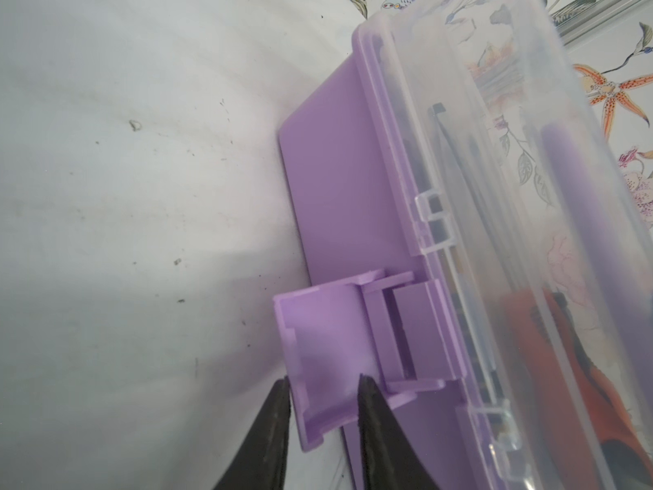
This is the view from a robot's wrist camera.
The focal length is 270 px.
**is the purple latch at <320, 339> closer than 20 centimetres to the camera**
yes

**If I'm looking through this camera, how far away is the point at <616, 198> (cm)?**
8.8 centimetres

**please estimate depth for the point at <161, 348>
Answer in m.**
0.092 metres

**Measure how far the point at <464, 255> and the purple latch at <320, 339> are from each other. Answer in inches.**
2.4 inches

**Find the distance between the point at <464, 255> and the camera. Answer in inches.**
4.0 inches

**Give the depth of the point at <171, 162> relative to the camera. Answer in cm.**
11.1 centimetres

